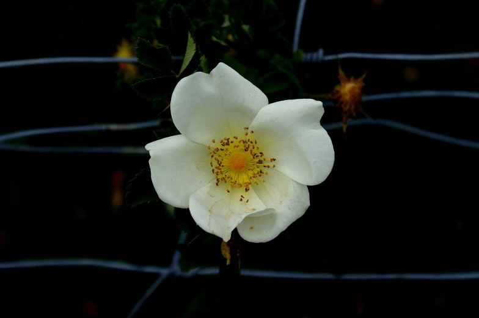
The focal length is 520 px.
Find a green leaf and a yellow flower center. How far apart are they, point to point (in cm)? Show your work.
Green leaf: at (156, 87), depth: about 15.2 cm
Yellow flower center: at (239, 162), depth: about 16.2 cm
Gap in the image plane: about 3.3 cm
Depth gap = 16.2 - 15.2 = 1.0 cm
Straight-line distance = sqrt(gap in the image plane^2 + depth gap^2) = sqrt(3.3^2 + 1.0^2) = 3.4 cm
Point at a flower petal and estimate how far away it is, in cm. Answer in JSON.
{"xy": [215, 104], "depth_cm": 14.8}
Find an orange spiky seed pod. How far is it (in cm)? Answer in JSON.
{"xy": [348, 96], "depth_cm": 18.3}
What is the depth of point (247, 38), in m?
0.18
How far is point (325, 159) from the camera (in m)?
0.14
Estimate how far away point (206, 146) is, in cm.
15.7
